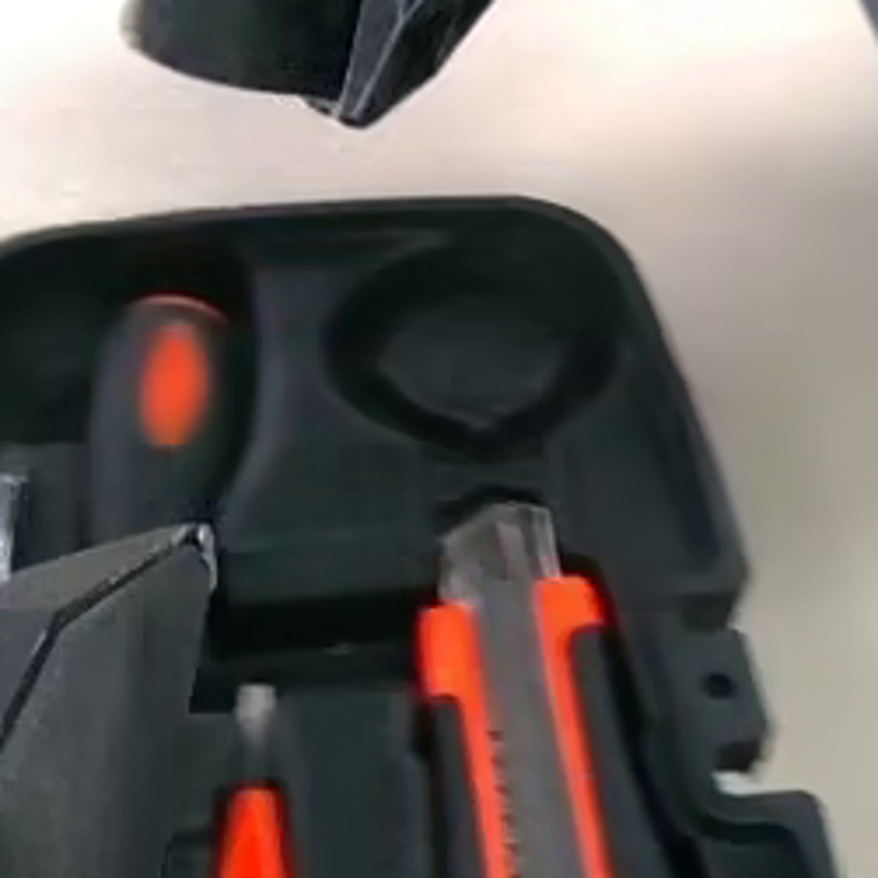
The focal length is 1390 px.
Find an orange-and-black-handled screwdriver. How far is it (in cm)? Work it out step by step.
Location: (169, 393)
Endpoints: (91, 413), (237, 428)
Span in pixels = sqrt((237 - 91)^2 + (428 - 413)^2) = 147 px
True span: about 2.6 cm
Depth = focal length * true span / span in pixels = 1390 * 2.6 / 147 = 24.6 cm
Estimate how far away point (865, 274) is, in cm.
31.4
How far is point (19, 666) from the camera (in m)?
0.074
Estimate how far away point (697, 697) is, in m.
0.206
